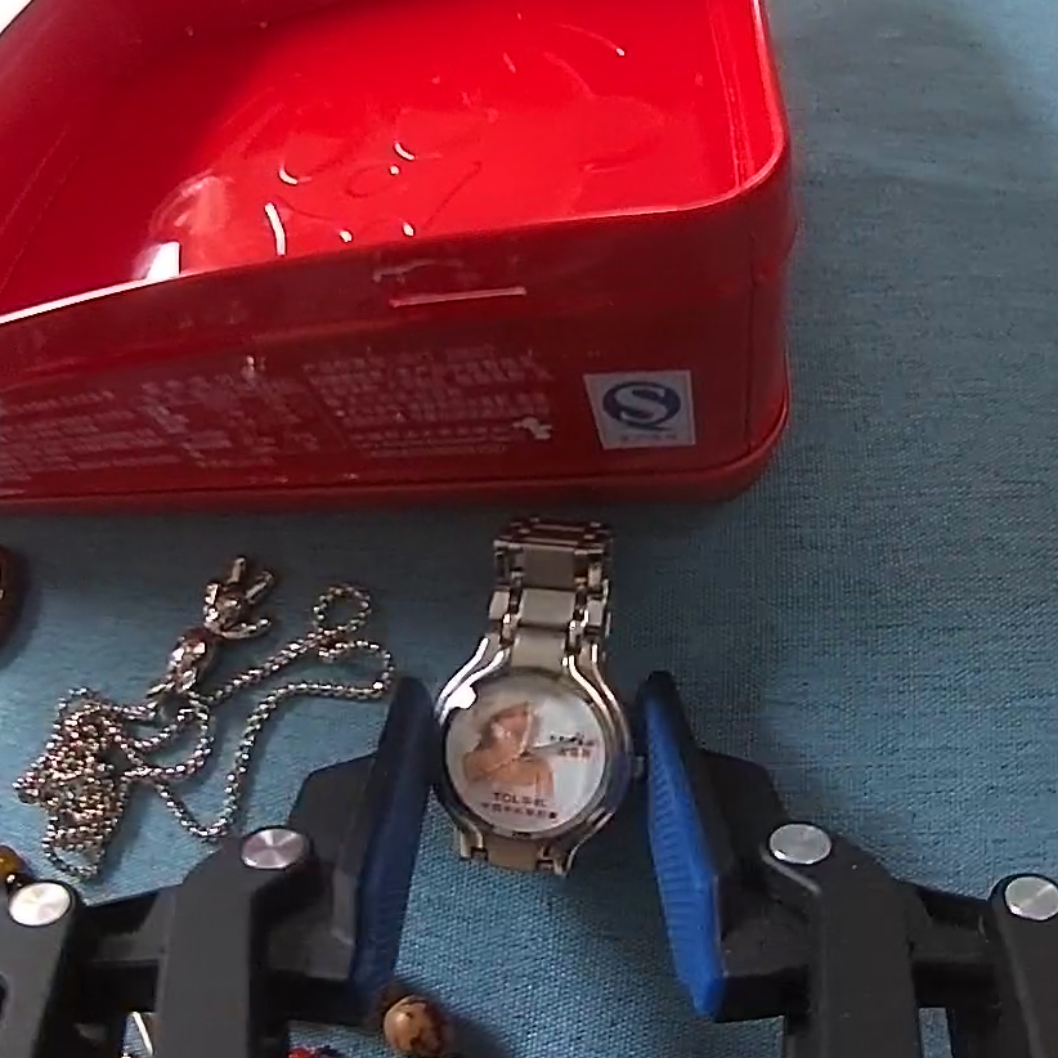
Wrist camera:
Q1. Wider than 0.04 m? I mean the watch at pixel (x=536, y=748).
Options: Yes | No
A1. No

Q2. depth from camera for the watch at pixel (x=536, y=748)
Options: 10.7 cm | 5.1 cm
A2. 10.7 cm

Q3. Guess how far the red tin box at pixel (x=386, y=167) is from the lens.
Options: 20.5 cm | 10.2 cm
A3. 20.5 cm

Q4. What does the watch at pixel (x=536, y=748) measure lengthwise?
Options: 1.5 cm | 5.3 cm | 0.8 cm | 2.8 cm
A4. 5.3 cm

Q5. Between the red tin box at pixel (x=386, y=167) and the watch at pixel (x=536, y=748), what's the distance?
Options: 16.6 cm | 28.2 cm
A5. 16.6 cm

